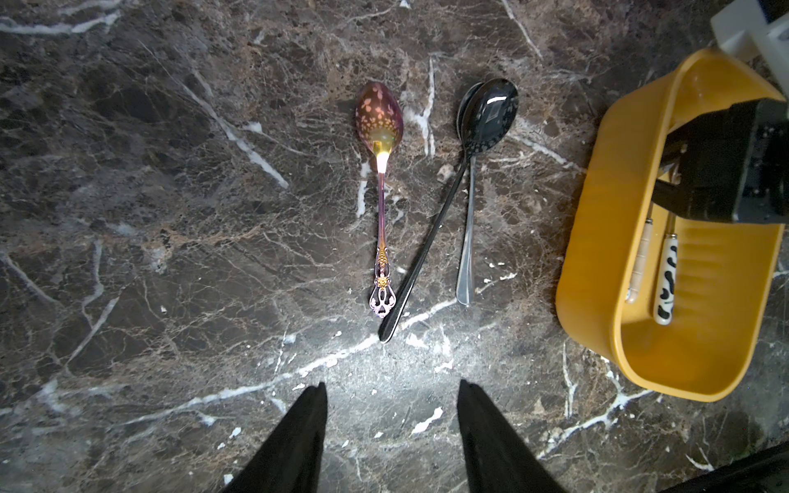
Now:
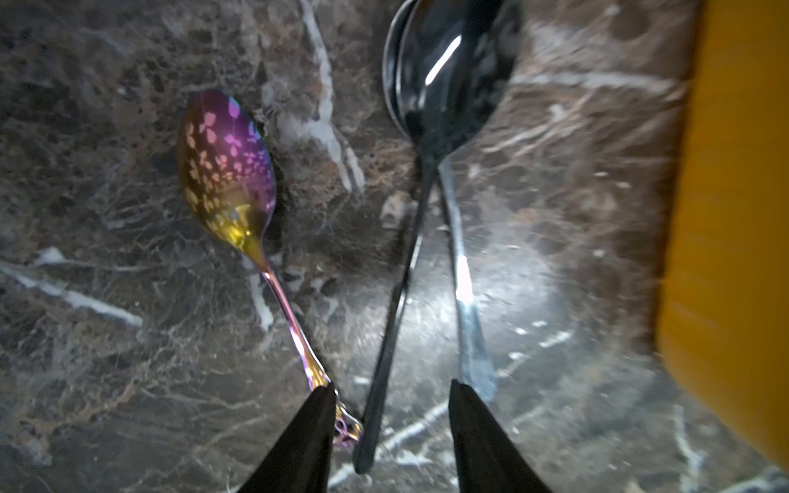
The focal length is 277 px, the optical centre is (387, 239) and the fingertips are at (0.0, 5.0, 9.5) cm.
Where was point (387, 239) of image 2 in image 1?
[437, 186]
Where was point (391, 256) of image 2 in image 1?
[437, 197]
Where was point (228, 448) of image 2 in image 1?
[300, 297]
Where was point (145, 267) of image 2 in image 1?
[306, 154]
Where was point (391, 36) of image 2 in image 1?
[467, 94]
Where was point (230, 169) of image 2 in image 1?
[383, 120]
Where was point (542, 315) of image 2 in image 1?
[503, 259]
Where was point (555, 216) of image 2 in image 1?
[515, 204]
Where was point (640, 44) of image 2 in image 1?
[555, 140]
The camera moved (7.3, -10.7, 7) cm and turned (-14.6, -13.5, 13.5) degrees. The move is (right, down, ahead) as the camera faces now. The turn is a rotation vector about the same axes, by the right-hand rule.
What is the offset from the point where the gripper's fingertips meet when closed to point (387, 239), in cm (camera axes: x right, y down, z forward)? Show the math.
Same point in image 1: (437, 186)
Lens distortion: small
Corrected for the turn = (437, 186) rotated by (14.6, 13.5, -13.5) degrees = (491, 79)
Shift in y = 79 − 239 = -160 px
Pixels from centre = 79 − 239 = -160 px
Depth = (focal length × move down − pixels from centre × move ahead) ÷ shift = (277 × (-10.7) − (-160) × 7) ÷ (-160) = (-2963.9 − (-1120)) ÷ (-160) = -1843.9 ÷ (-160) = 11.5 cm
Right of the camera = (x − centre x) × depth ÷ focal length = (387 − 387) × 11.5 ÷ 277 = 0.0 cm
Down from the camera = (y − centre y) × depth ÷ focal length = (239 − 239) × 11.5 ÷ 277 = 0.0 cm
Offset = (right, down, depth) − fingertips = (0.0, 0.0, 11.5) − (0.0, 5.0, 9.5) = (0.0, -5.0, 2.0) cm
If I closed now, would that point be between the fingertips? no
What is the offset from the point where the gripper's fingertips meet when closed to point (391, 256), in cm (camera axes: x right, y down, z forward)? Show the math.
Same point in image 1: (437, 197)
Lens distortion: small
Corrected for the turn = (437, 197) rotated by (14.6, 13.5, -13.5) degrees = (493, 93)
Shift in y = 93 − 256 = -163 px
Pixels from centre = 93 − 239 = -146 px
Depth = (focal length × move down − pixels from centre × move ahead) ÷ shift = (277 × (-10.7) − (-146) × 7) ÷ (-163) = (-2963.9 − (-1022)) ÷ (-163) = -1941.9 ÷ (-163) = 11.9 cm
Right of the camera = (x − centre x) × depth ÷ focal length = (391 − 387) × 11.9 ÷ 277 = 0.2 cm
Down from the camera = (y − centre y) × depth ÷ focal length = (256 − 239) × 11.9 ÷ 277 = 0.7 cm
Offset = (right, down, depth) − fingertips = (0.2, 0.7, 11.9) − (0.0, 5.0, 9.5) = (0.2, -4.3, 2.4) cm
If I closed now, would that point be between the fingertips? no
